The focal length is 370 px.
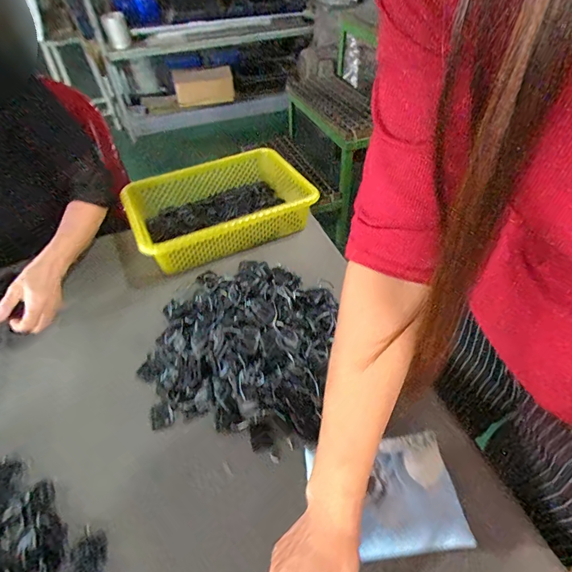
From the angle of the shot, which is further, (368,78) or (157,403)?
(368,78)

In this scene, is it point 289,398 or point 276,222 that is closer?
point 289,398

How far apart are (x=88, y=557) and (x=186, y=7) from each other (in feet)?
9.29

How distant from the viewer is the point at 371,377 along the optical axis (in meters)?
0.30

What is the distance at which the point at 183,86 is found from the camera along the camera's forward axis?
241.4 cm

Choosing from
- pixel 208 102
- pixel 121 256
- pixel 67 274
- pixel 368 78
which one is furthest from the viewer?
pixel 208 102

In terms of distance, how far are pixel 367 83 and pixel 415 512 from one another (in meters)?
2.18

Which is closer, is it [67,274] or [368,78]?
[67,274]

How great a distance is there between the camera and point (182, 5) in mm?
2311

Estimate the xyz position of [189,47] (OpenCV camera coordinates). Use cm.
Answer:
(-62.5, -154.6, 242.4)

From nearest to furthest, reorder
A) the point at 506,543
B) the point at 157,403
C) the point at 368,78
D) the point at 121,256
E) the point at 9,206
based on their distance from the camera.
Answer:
1. the point at 506,543
2. the point at 157,403
3. the point at 9,206
4. the point at 121,256
5. the point at 368,78

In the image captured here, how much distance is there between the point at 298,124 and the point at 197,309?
1.54 m

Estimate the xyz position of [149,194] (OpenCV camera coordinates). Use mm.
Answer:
(-289, -193, 790)

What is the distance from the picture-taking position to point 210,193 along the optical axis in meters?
0.86

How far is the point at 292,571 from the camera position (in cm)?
29.9

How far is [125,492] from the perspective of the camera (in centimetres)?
44.5

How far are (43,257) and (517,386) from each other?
743 millimetres

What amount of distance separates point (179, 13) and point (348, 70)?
45.66 inches

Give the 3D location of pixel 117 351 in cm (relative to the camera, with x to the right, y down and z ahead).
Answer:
(-31.7, 12.3, 70.3)

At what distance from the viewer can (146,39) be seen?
2315 mm

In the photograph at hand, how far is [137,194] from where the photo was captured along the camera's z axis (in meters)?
0.77

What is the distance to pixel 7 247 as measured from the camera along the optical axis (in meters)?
0.70

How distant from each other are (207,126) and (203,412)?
8.430ft
